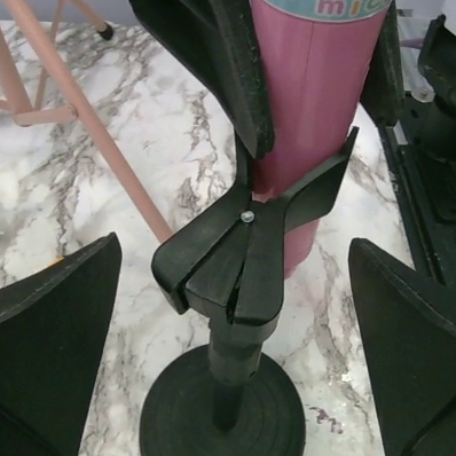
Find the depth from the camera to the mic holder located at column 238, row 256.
13 cm

